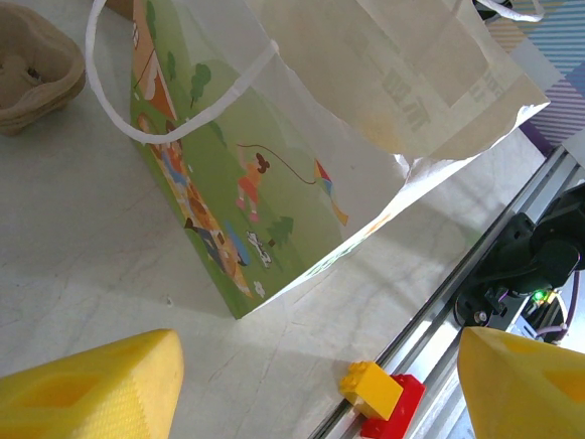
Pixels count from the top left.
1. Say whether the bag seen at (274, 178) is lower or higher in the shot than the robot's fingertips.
higher
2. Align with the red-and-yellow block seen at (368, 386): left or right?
right
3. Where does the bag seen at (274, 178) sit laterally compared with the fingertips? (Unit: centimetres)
left: 2 cm
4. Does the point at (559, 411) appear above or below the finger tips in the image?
below
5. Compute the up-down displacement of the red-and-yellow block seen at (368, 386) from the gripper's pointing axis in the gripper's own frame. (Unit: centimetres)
down: 22 cm
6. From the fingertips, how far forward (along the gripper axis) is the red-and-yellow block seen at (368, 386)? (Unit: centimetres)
~17 cm
